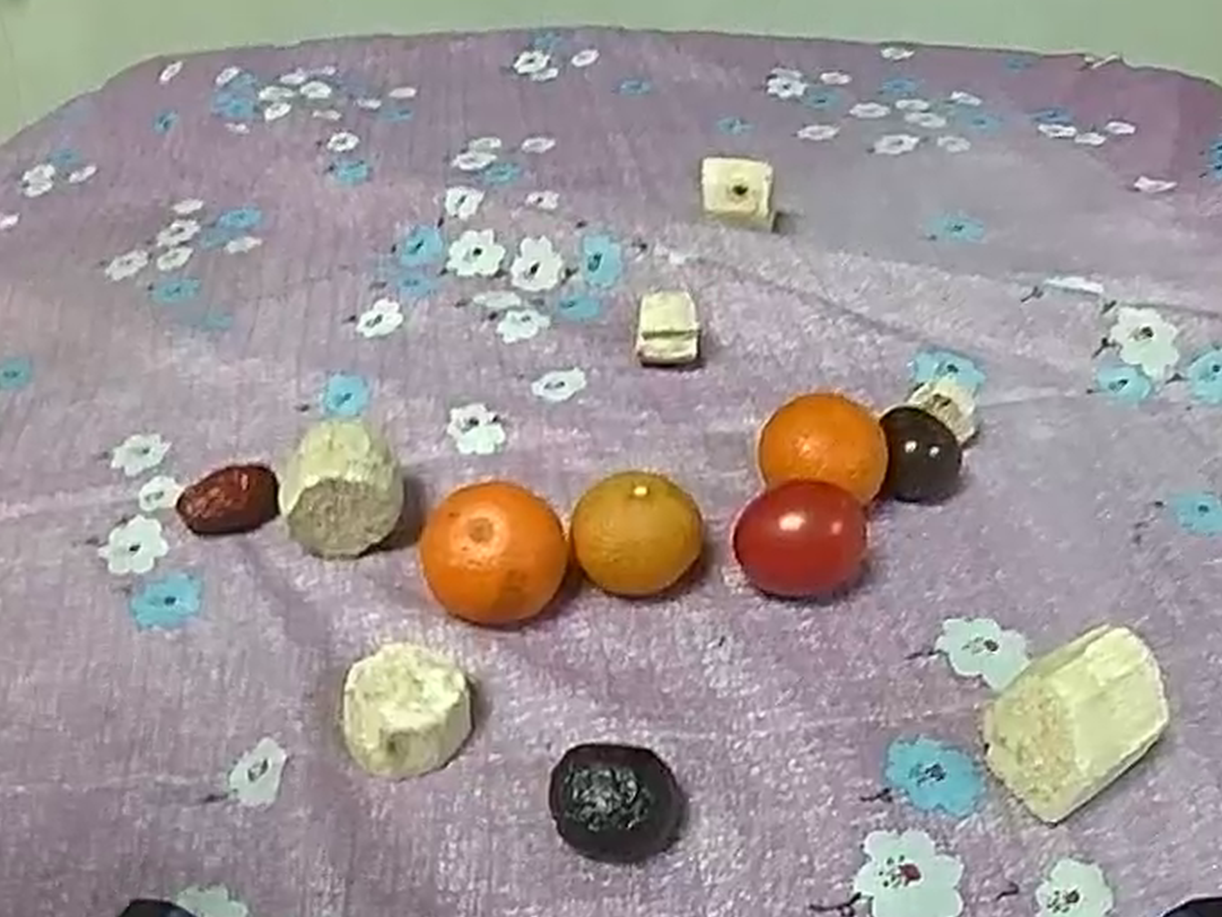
<question>Going straight to the red tomato @ x=803, y=535 from the orange @ x=494, y=551, does the wrist move toward the image's left or right side?</question>
<answer>right</answer>
<question>Scanning the picture right to left like Arabic text, which would you reach first, the red tomato @ x=803, y=535 or the orange @ x=494, y=551?</question>
<answer>the red tomato</answer>
